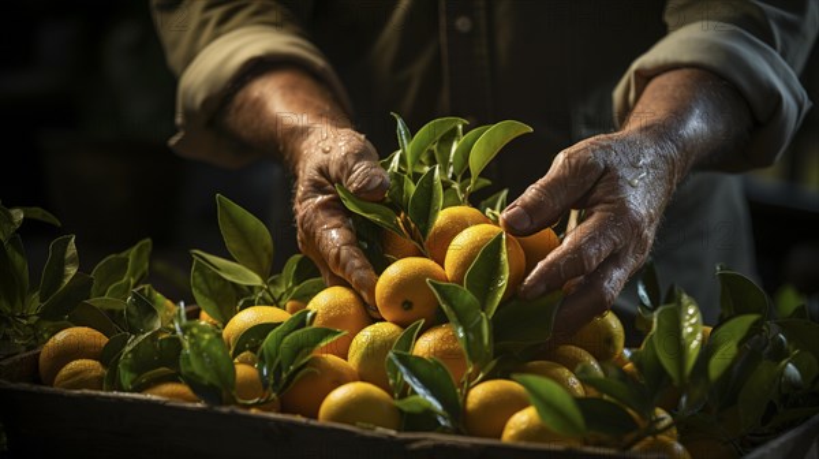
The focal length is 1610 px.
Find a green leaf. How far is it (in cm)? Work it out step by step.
Location: (466, 323)
Edges: (445, 283), (486, 364)
Size in pixels = sqrt((486 - 445)^2 + (364 - 283)^2) = 91 px
True size ≈ 7.2 cm
Distance from the camera = focal length * true size / size in pixels = 1610 * 7.2 / 91 = 127.4 cm
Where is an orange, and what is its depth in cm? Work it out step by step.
Location: (361, 406)
Edges: (322, 402), (400, 413)
Size in pixels = sqrt((400 - 322)^2 + (413 - 402)^2) = 79 px
True size ≈ 6.2 cm
Distance from the camera = focal length * true size / size in pixels = 1610 * 6.2 / 79 = 126.4 cm
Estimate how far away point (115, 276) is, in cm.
156.7
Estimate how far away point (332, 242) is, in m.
1.462
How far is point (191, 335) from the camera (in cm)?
130.2
